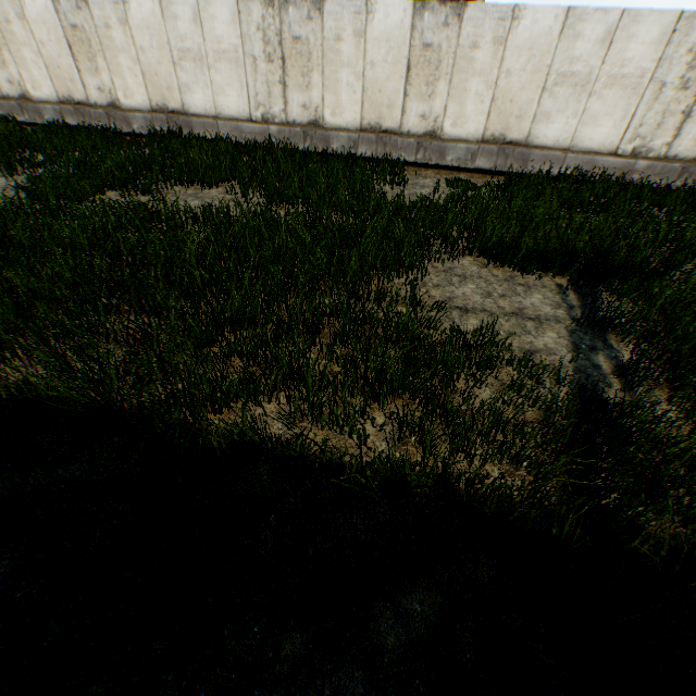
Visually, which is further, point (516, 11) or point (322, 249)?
point (516, 11)

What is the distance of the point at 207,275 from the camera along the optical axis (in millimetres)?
4621

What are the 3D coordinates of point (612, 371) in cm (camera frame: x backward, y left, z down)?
(-414, -315, 28)

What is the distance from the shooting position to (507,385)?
3855 mm

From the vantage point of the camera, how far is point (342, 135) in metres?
11.1

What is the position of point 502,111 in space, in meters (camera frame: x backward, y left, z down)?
(-9.81, -4.37, -6.67)

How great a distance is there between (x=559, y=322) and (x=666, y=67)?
8955mm

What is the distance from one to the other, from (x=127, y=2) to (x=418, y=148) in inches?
375

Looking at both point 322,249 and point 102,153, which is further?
point 102,153

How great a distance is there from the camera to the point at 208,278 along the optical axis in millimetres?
4680

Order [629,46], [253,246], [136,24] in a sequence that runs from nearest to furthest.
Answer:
[253,246] < [629,46] < [136,24]

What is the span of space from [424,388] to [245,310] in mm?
2376

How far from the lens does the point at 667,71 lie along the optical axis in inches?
339

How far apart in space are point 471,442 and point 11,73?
62.5 ft

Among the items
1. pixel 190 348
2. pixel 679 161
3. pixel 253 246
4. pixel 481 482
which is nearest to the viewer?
pixel 481 482

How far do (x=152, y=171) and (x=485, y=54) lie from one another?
9.11m

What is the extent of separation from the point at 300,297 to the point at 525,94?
9799 mm

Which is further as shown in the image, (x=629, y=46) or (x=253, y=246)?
(x=629, y=46)

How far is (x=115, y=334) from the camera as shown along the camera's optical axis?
3617 millimetres

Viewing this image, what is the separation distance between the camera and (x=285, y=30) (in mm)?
9805

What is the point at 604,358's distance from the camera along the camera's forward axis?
14.1 feet

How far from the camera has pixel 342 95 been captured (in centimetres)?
1044

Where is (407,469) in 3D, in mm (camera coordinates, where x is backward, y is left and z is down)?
(-2641, -450, 920)
